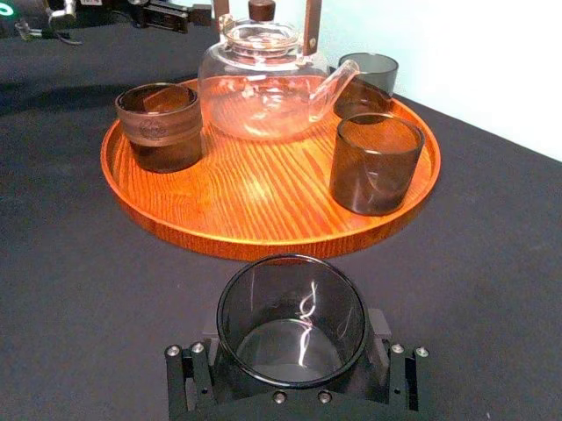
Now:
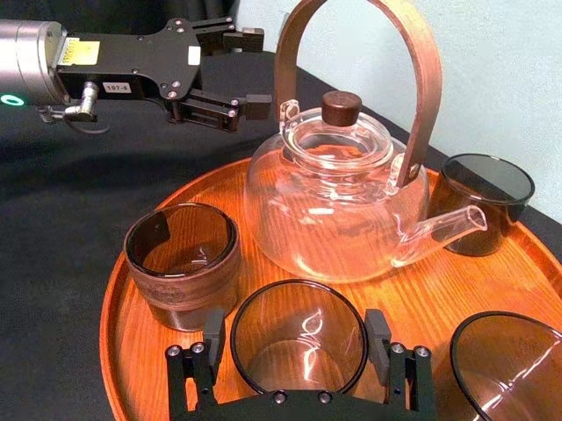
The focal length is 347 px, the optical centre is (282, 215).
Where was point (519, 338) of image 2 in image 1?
[381, 129]
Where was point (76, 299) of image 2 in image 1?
[74, 168]
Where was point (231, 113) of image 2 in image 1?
[183, 15]
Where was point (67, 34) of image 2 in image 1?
out of view
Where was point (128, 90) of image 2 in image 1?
[100, 3]
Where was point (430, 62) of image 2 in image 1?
out of view
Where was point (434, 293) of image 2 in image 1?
hidden
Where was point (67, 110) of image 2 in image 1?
[53, 15]
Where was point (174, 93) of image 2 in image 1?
[138, 1]
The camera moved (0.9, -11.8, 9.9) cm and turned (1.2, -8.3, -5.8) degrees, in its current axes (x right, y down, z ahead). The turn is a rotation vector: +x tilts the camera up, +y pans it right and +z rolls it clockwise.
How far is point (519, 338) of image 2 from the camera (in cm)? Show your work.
Match in image 1: (381, 129)
Lens distortion: small
Corrected for the turn = (381, 129) rotated by (-1.2, 8.3, 5.8) degrees = (446, 146)
Disparity in y = 146 − 338 = -192 px
Pixels from centre = 146 − 215 = -69 px
Depth = (focal length × move down − pixels from centre × move ahead) ÷ disparity = (347 × (-11.8) − (-69) × 9.9) ÷ (-192) = (-4094.6 − (-683.1)) ÷ (-192) = -3411.5 ÷ (-192) = 17.8 cm
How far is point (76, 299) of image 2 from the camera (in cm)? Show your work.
Match in image 1: (74, 168)
Lens distortion: small
Corrected for the turn = (74, 168) rotated by (-1.2, 8.3, 5.8) degrees = (143, 162)
Disparity in y = 162 − 299 = -137 px
Pixels from centre = 162 − 215 = -53 px
Depth = (focal length × move down − pixels from centre × move ahead) ÷ disparity = (347 × (-11.8) − (-53) × 9.9) ÷ (-137) = (-4094.6 − (-524.7)) ÷ (-137) = -3569.9 ÷ (-137) = 26.1 cm
